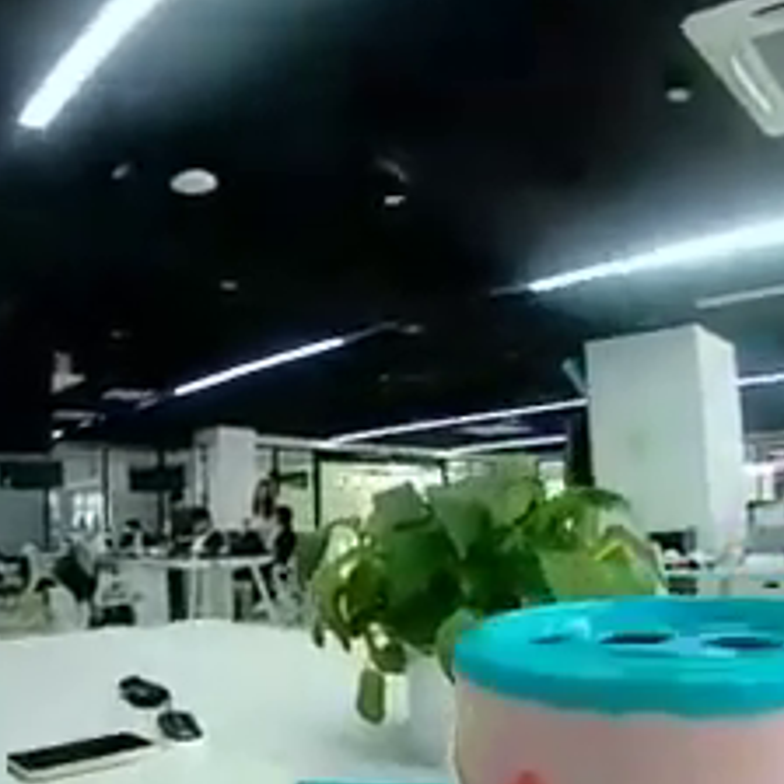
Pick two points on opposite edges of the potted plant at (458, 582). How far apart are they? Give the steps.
Actual size: about 27.9 cm
Endpoints: (365, 659), (576, 486)
Size in the image = sqrt((576 - 365)^2 + (659 - 486)^2) = 273 px
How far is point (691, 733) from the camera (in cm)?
18.7
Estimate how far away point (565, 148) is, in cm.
292.7
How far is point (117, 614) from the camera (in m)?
6.056
